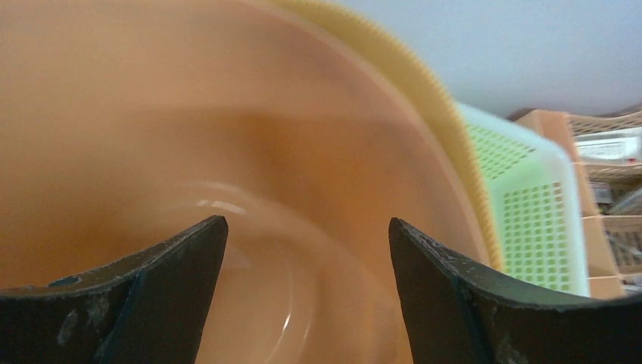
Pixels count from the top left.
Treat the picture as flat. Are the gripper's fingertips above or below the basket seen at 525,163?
below
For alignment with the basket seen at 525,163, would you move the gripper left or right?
right
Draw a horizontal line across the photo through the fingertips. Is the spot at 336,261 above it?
no
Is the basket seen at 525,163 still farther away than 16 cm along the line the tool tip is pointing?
yes
